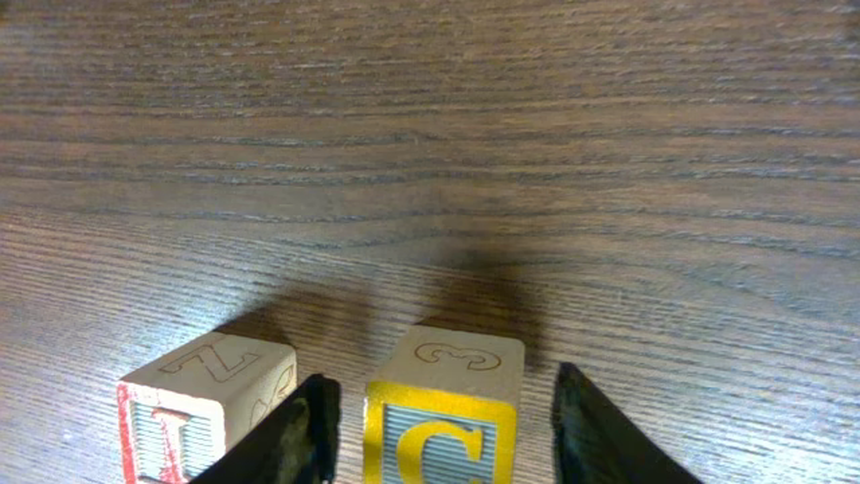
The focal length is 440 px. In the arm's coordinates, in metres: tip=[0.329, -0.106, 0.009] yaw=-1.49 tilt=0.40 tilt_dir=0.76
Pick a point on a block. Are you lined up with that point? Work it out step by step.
Block: pixel (195, 398)
Where the gripper would land: (426, 397)
Gap right in the picture ≈ -0.050 m
Gap up in the picture ≈ -0.002 m
Picture right, in the arm's axes = (cos(yaw), sin(yaw)) = (cos(-1.49), sin(-1.49)) = (0.081, -0.997)
Picture up, in the arm's axes = (-sin(yaw), cos(yaw)) = (0.997, 0.081)
Move = gap right · picture right + gap up · picture up = -0.050 · (0.081, -0.997) + (-0.002) · (0.997, 0.081) = (-0.006, 0.050) m
Goal = tip + move = (0.329, -0.106) + (-0.006, 0.050) = (0.323, -0.056) m
Distance to move = √((-0.006)² + 0.050²) = 0.050 m
Lined up (within 0.02 m)? 0.050 ≥ 0.02, so no
